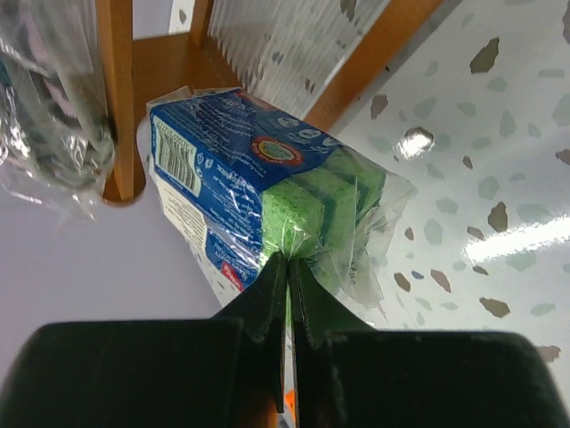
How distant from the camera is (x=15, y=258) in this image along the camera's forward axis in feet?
2.412

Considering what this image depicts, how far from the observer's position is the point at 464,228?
0.233 metres

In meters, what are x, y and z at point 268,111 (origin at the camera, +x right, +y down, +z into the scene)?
(-0.013, -0.059, 0.190)

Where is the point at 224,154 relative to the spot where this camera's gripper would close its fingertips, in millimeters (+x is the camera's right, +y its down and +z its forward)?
(-28, -46, 3)

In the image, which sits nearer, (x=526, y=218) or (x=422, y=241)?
(x=526, y=218)

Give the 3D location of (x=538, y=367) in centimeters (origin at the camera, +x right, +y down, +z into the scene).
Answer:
(2.3, 1.4, 3.2)

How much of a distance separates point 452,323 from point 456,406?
280 millimetres

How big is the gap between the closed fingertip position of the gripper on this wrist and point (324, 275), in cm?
1.7

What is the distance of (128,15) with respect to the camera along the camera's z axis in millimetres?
131

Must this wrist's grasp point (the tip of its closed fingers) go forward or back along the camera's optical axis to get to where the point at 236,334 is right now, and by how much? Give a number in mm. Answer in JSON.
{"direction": "back", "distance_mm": 112}

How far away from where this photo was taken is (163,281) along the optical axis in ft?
2.760

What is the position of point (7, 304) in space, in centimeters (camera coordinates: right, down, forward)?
(-58.2, 17.4, 70.8)

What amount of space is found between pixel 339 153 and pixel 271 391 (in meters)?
0.122

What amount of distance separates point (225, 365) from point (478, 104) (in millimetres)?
210

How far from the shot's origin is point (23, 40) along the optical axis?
154mm

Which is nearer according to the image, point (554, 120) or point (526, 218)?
point (554, 120)

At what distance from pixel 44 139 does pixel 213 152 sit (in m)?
0.089

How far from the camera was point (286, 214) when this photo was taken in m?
0.131

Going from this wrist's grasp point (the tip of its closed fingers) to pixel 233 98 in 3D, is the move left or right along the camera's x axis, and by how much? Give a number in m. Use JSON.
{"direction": "left", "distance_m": 0.031}

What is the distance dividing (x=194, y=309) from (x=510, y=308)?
29.38 inches

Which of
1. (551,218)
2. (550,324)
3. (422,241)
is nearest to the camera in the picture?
(551,218)

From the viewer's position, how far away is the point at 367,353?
32mm

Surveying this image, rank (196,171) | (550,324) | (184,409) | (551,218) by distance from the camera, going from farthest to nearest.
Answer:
(550,324)
(551,218)
(196,171)
(184,409)

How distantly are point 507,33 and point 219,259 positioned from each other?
17.9cm

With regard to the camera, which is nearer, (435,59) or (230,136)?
(230,136)

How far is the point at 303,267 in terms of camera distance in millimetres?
123

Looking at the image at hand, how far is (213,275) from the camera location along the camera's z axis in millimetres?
777
